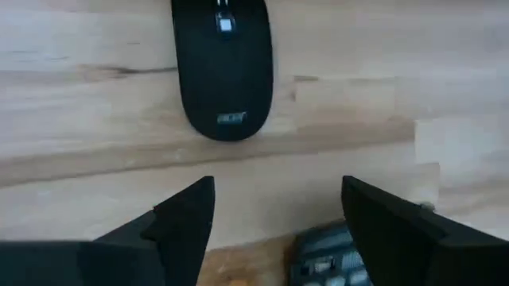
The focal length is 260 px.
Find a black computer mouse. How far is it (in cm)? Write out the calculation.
Position in the image: (223, 43)
Edges: (179, 73), (272, 63)
Apparent size = sqrt((272 - 179)^2 + (73 - 63)^2) = 94 px
Real size: about 6.2 cm
Depth = focal length * real size / apparent size = 260 * 6.2 / 94 = 17.1 cm
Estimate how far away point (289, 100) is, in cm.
21.0
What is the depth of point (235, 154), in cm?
20.5
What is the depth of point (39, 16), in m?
0.153
